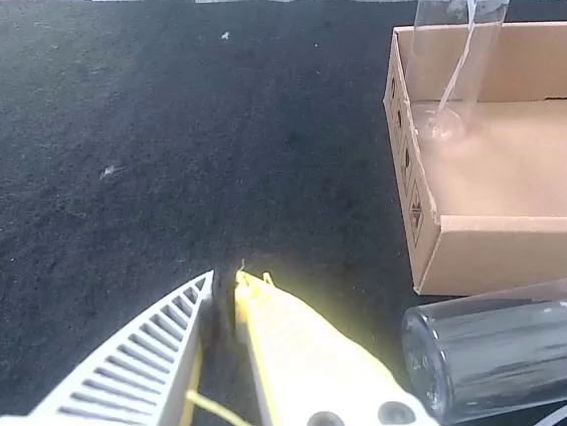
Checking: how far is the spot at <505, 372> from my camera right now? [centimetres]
Approximately 17.0 cm.
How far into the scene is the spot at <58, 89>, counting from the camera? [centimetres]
Approximately 34.4 cm.
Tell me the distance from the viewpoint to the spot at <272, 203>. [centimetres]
Approximately 25.9 cm.
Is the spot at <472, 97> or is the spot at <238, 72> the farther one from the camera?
The spot at <238, 72>.
